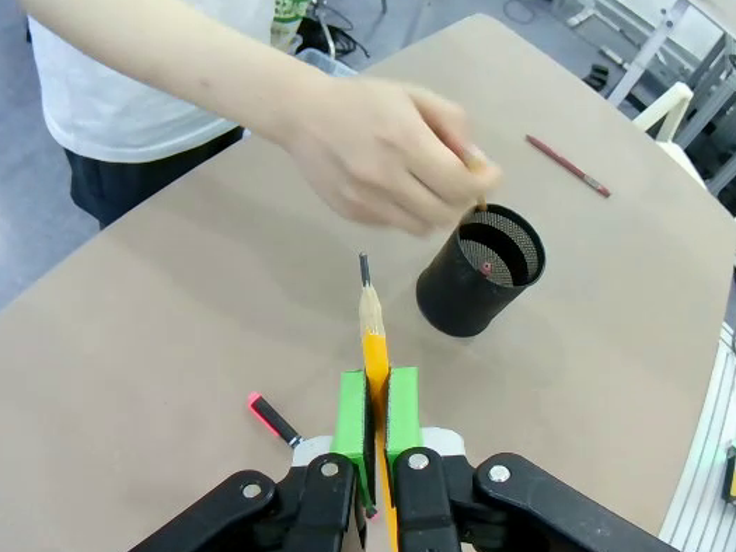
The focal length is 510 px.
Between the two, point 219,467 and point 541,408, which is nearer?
point 219,467

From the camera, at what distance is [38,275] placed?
130.9cm

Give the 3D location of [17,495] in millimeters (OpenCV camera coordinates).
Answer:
(-270, 169, 299)

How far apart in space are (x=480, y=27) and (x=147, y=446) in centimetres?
78.9

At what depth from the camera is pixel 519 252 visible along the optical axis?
1.448ft

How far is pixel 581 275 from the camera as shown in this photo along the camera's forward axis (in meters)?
0.553

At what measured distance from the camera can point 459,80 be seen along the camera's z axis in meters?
0.679

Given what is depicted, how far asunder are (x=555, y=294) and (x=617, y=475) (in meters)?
0.205

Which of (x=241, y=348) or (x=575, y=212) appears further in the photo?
(x=575, y=212)

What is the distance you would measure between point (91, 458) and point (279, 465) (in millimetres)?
149

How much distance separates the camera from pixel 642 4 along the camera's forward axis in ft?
10.507

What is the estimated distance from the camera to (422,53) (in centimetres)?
68.9

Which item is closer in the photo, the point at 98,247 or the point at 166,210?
the point at 98,247

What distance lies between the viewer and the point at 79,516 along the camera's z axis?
0.308m

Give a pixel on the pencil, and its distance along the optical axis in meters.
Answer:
(375, 338), 0.146 meters

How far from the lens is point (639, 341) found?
1.735 ft

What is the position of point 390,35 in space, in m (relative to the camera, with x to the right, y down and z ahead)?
(0.106, -1.181, 2.311)

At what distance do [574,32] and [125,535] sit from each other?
11.552ft
